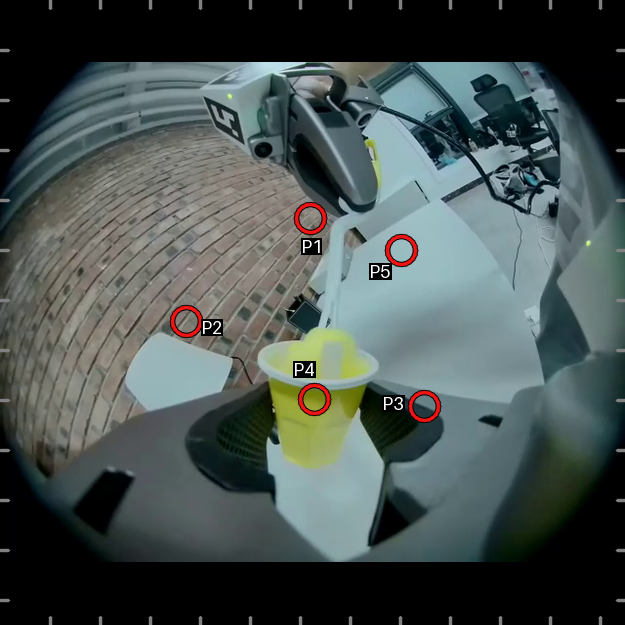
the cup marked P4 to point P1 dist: 1046 millimeters
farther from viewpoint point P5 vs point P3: point P5
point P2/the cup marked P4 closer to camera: the cup marked P4
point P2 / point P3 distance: 539 millimeters
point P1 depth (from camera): 888 millimeters
